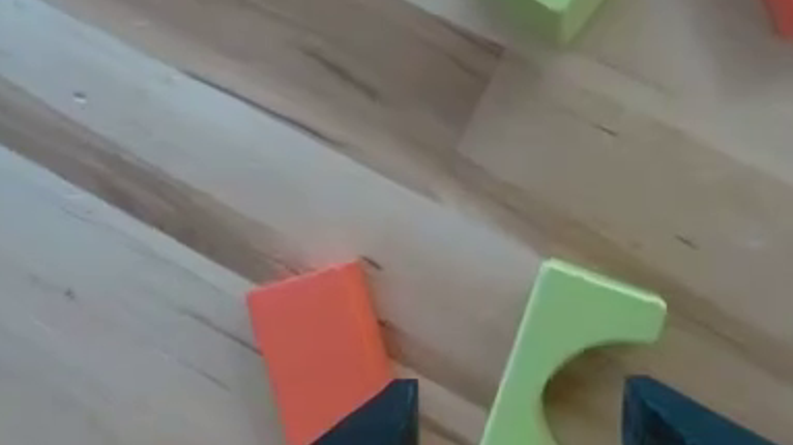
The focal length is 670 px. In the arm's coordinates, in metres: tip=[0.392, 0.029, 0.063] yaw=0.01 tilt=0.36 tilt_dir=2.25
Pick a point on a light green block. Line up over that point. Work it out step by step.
Light green block: at (586, 311)
Where the gripper would land: (556, 358)
Error right in the picture ~ 0.006 m
Error up in the picture ~ 0.011 m
Picture right, in the arm's axes = (cos(yaw), sin(yaw)) = (cos(0.01), sin(0.01)) = (1.000, 0.010)
Picture up, in the arm's axes = (-sin(yaw), cos(yaw)) = (-0.010, 1.000)
Move = error right * picture right + error up * picture up = 0.006 * (1.000, 0.010) + 0.011 * (-0.010, 1.000) = (0.006, 0.011) m
New position = tip + move = (0.392, 0.029) + (0.006, 0.011) = (0.398, 0.040) m
Length of the move = sqrt(0.006**2 + 0.011**2) = 0.013 m
Lined up before the move (within 0.02 m)? 0.013 < 0.02, so yes
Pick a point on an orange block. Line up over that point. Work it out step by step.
Orange block: at (311, 311)
Where the gripper would land: (556, 358)
Error right in the picture ~ -0.064 m
Error up in the picture ~ 0.008 m
Picture right, in the arm's axes = (cos(yaw), sin(yaw)) = (cos(0.01), sin(0.01)) = (1.000, 0.010)
Picture up, in the arm's axes = (-sin(yaw), cos(yaw)) = (-0.010, 1.000)
Move = error right * picture right + error up * picture up = -0.064 * (1.000, 0.010) + 0.008 * (-0.010, 1.000) = (-0.064, 0.007) m
New position = tip + move = (0.392, 0.029) + (-0.064, 0.007) = (0.328, 0.036) m
Length of the move = sqrt((-0.064)**2 + 0.007**2) = 0.064 m
Lined up before the move (within 0.02 m)? 0.064 >= 0.02, so no
